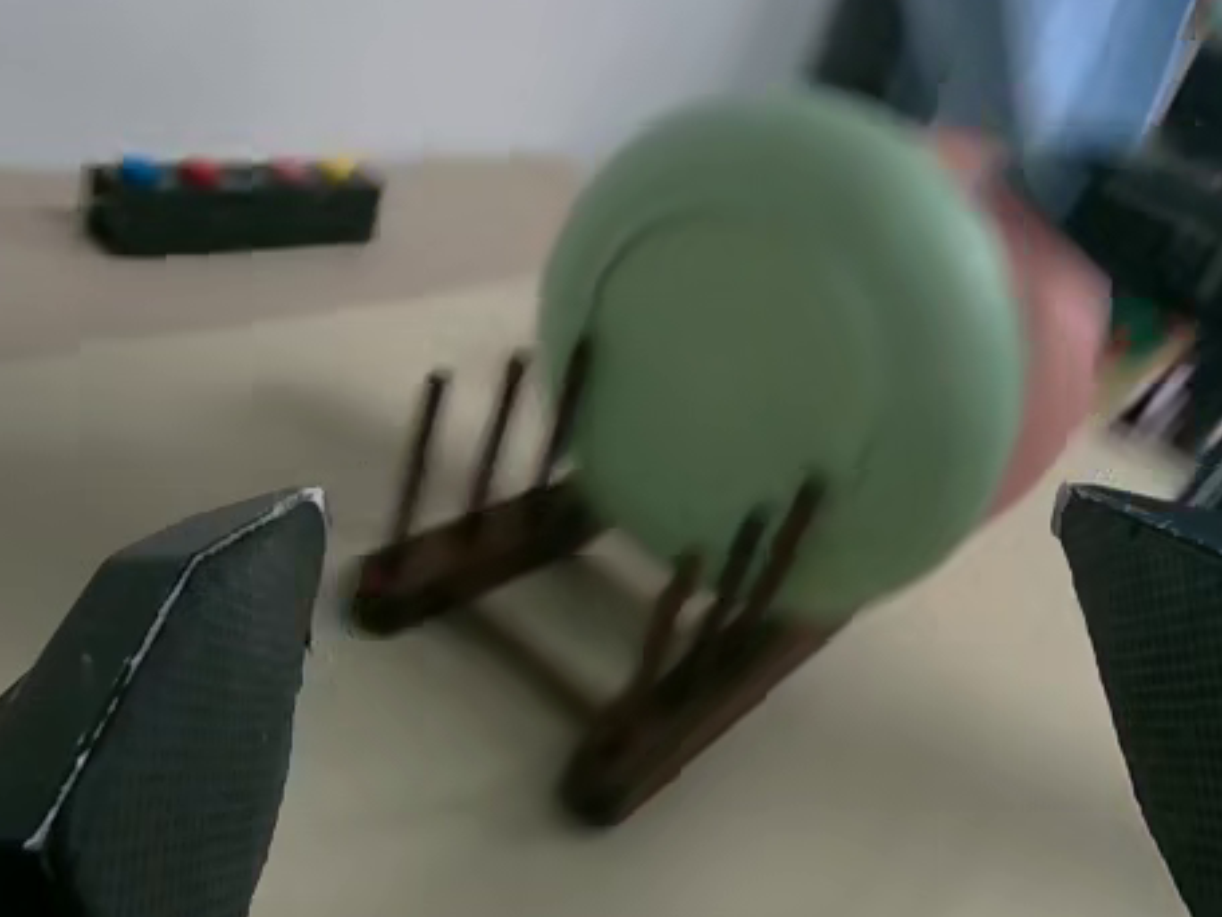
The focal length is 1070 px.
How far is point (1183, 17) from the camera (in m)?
0.352
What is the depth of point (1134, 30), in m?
0.346
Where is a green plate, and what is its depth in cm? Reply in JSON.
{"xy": [783, 280], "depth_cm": 28.1}
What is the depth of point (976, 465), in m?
0.269
